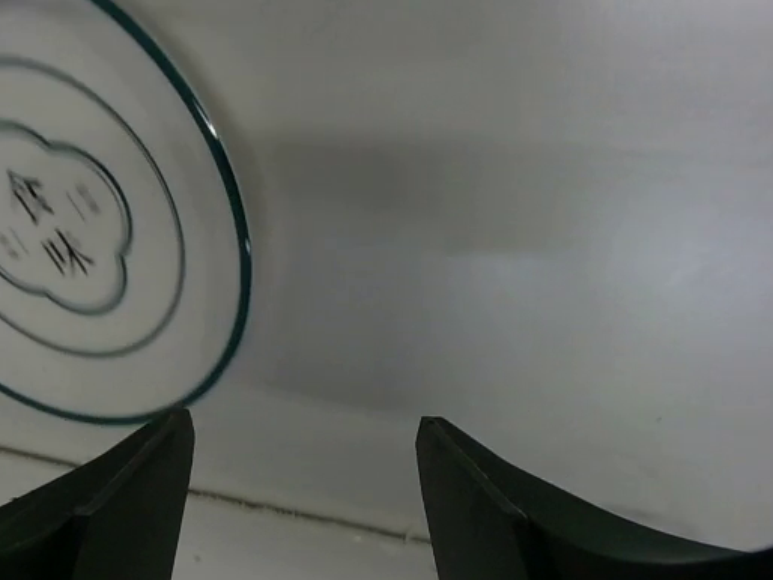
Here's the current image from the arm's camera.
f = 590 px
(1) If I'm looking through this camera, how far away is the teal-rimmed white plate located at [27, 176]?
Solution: About 0.22 m.
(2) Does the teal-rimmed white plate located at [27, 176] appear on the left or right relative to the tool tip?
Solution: Left.
